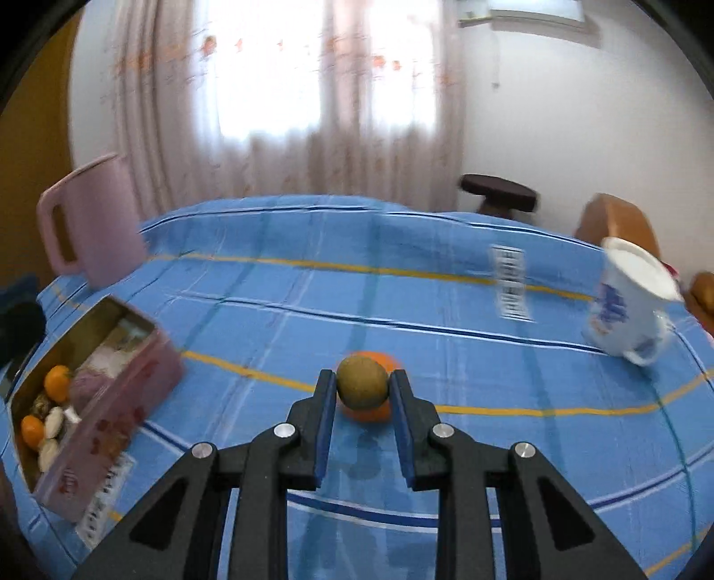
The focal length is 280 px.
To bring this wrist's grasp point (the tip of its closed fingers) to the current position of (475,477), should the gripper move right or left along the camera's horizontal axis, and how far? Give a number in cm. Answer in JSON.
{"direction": "right", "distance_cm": 2.8}

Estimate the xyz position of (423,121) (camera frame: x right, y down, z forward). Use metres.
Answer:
(0.451, -1.326, 1.592)

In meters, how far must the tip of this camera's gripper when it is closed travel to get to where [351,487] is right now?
0.066

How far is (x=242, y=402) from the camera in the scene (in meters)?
0.177

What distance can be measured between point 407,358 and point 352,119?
141.7 centimetres

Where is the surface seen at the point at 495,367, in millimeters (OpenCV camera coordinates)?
(109, 49, 198)

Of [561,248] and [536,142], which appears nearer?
[561,248]

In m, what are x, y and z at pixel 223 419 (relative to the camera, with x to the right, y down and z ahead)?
(-0.096, 0.079, 0.164)

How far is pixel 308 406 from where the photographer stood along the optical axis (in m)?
0.094

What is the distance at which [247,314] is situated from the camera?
255 millimetres

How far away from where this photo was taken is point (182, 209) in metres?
0.406

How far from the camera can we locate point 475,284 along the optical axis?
0.911ft

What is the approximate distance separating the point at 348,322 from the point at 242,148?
3.575ft

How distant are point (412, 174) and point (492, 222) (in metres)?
1.713

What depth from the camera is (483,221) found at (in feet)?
0.980

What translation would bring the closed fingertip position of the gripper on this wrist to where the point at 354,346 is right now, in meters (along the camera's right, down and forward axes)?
(-0.006, -0.005, 0.093)

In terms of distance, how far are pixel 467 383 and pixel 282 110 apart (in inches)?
50.95

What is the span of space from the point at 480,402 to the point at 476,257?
0.552 ft

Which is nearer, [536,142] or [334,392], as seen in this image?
[334,392]

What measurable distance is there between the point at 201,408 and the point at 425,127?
207.8 cm

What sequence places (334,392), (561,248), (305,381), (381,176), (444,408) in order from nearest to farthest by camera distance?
1. (334,392)
2. (444,408)
3. (305,381)
4. (561,248)
5. (381,176)

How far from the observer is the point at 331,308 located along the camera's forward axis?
25.9 centimetres

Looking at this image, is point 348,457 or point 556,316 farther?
point 556,316

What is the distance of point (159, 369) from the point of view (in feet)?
0.548

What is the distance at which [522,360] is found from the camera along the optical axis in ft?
0.662

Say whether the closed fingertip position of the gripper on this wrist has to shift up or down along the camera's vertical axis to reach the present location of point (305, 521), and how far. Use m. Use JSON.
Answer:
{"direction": "down", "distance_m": 0.081}

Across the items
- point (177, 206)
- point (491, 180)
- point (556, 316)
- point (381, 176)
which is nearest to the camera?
point (556, 316)
